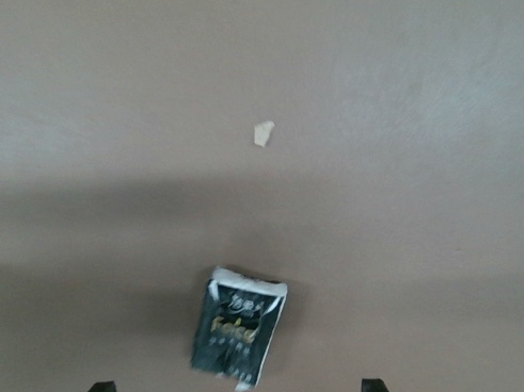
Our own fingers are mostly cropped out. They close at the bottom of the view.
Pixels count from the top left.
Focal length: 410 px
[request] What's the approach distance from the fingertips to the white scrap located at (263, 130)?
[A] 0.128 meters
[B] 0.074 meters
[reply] A
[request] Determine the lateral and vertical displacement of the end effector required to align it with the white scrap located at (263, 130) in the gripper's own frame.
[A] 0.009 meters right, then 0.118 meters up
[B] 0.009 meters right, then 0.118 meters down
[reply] A
